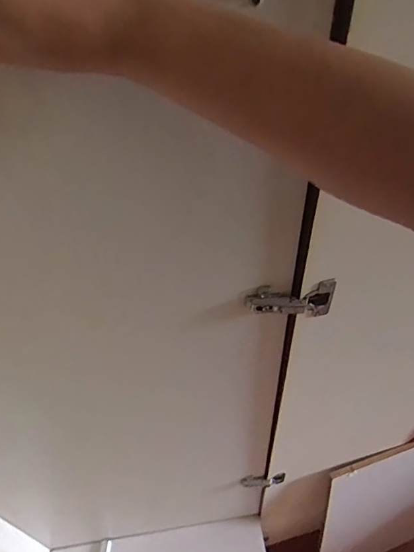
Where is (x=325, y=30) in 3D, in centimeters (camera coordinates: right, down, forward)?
(8.3, -17.0, 29.3)

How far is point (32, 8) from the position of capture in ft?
0.691

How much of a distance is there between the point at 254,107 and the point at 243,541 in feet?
3.809

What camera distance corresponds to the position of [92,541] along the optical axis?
1103 mm

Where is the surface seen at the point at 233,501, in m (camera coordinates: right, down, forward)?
(0.071, 0.600, 1.104)

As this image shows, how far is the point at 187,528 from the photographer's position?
1.113 m

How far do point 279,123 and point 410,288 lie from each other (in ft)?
1.965

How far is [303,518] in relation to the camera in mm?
1182

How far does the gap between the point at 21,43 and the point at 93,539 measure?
1.218 metres

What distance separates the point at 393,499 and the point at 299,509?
0.416m

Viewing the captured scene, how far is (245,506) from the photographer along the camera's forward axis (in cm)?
110.2

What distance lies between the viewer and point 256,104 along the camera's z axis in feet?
0.768

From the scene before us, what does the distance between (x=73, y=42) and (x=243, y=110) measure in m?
0.095

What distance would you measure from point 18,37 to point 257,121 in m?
0.129

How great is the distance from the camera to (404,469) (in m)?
1.320

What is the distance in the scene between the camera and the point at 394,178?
0.246m

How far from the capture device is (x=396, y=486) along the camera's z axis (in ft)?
4.437

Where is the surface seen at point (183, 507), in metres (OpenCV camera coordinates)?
(-0.061, 0.623, 1.124)
